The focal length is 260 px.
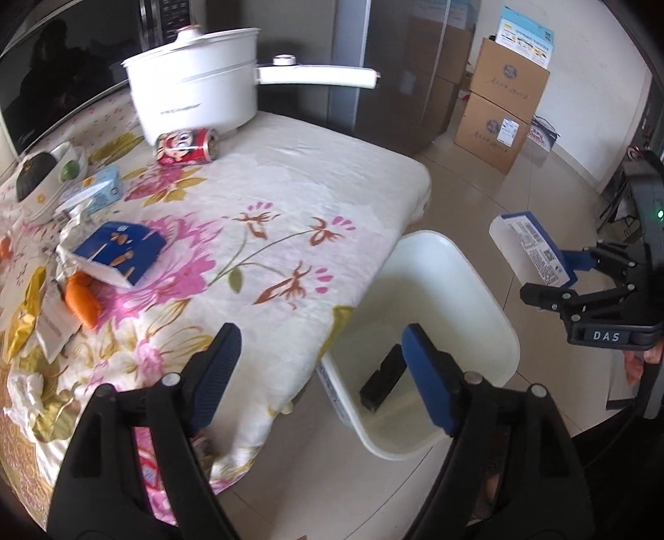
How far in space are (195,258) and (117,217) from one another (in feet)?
0.516

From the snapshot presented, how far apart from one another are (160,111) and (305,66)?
23.9 centimetres

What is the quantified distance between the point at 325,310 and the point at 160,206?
0.761 feet

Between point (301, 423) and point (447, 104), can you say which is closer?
point (301, 423)

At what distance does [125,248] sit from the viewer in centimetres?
19.0

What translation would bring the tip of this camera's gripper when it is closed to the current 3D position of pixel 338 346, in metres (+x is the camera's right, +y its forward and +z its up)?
(0.029, 0.284, -0.108)

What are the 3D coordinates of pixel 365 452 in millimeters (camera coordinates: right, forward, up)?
(81, 366, -348)

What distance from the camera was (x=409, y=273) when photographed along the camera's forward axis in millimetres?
378

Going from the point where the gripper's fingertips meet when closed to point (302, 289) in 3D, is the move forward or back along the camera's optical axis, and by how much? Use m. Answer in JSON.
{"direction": "forward", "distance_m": 0.074}

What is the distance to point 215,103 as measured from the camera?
0.967 ft

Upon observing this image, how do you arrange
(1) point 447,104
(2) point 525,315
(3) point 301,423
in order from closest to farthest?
(3) point 301,423 < (2) point 525,315 < (1) point 447,104

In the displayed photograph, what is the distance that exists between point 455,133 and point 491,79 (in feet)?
1.359

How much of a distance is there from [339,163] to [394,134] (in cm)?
42.0

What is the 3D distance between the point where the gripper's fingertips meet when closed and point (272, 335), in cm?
6.3

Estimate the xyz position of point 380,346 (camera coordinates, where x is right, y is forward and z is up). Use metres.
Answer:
(0.106, 0.429, -0.150)

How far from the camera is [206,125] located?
1.021 feet

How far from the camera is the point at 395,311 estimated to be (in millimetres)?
459

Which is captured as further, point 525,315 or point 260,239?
point 525,315

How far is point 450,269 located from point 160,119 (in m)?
0.472

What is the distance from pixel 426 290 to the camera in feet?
1.253

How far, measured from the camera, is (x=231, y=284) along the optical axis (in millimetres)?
204

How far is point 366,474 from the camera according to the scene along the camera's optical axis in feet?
1.115

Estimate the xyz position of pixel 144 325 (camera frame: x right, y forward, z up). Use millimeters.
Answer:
(-151, 176, -55)

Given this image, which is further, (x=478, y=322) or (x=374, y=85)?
(x=374, y=85)

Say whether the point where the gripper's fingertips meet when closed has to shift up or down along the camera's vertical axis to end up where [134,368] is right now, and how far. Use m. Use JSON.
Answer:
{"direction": "down", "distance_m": 0.053}

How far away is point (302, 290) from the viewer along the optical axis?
0.204 meters

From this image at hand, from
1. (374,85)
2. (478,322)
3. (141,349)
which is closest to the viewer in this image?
(141,349)
